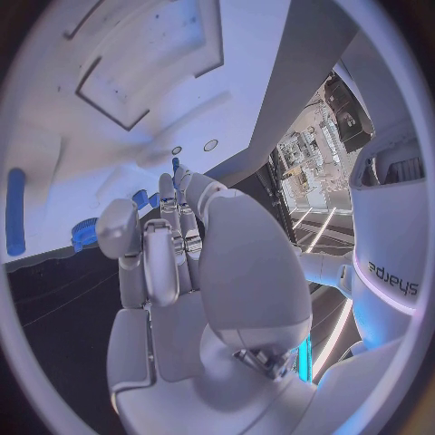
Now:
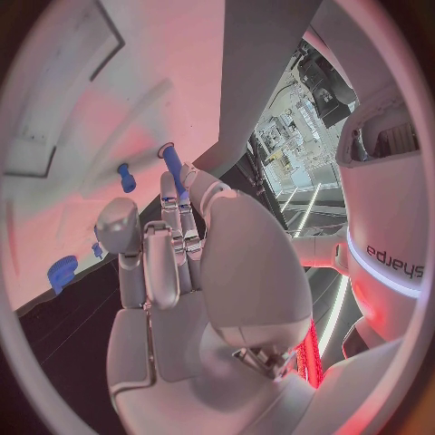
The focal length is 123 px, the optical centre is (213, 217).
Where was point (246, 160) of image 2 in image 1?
[265, 171]
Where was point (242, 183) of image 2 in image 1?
[259, 192]
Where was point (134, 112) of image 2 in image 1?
[201, 109]
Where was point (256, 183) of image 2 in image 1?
[273, 194]
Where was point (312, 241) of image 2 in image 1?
[320, 259]
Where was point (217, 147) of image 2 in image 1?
[245, 153]
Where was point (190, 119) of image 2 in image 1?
[234, 124]
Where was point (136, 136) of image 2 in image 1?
[195, 127]
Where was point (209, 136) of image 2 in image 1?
[243, 141]
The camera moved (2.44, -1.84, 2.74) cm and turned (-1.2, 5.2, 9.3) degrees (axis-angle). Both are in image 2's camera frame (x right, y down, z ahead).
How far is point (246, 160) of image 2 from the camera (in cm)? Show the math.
Match in image 1: (265, 171)
Lens distortion: too large to triangulate
Estimated depth ≈ 70.9 cm
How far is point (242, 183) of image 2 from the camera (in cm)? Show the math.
Match in image 1: (259, 192)
Lens distortion: too large to triangulate
Estimated depth ≈ 68.1 cm
